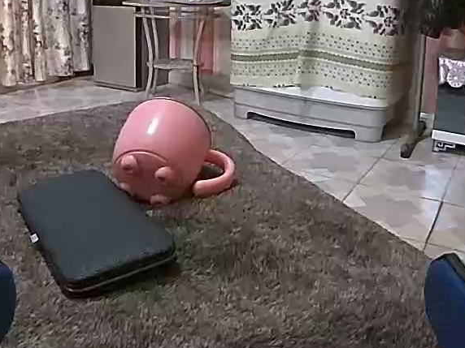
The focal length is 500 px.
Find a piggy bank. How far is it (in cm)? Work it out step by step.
Position in the image: (165, 142)
Opposite edges: (159, 98), (178, 198)
Size in pixels = √((178 − 159)² + (198 − 98)²) = 102 px
Actual size ≈ 8.7 cm
Depth = focal length × actual size ÷ size in pixels = 500 × 8.7 ÷ 102 = 42.6 cm
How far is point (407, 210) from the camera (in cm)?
146.9
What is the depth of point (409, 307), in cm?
26.8
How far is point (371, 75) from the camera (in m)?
2.009
